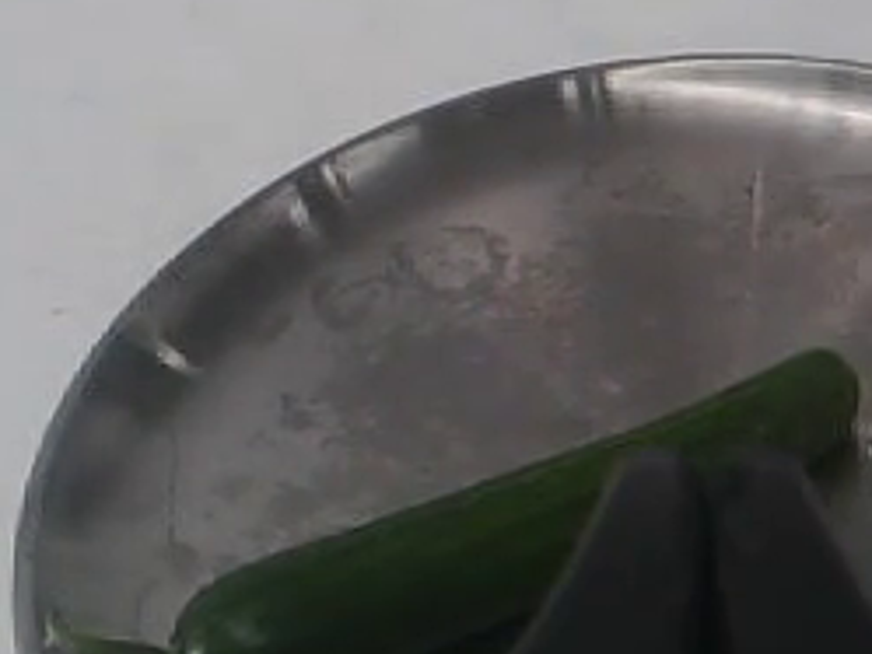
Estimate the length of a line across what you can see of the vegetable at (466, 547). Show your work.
Real size ≈ 2.4 cm
Edges: (448, 495), (494, 623)
Apparent size = √((494 − 448)² + (623 − 495)²) = 136 px
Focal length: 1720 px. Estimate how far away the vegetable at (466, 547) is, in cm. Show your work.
Depth = focal length × real size ÷ apparent size = 1720 × 2.4 ÷ 136 = 30.4 cm
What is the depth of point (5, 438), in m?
0.361
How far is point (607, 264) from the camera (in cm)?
39.6
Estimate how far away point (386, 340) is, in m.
0.376
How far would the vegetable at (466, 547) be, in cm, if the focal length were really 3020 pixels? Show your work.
Depth = focal length × real size ÷ apparent size = 3020 × 2.4 ÷ 136 = 53.3 cm
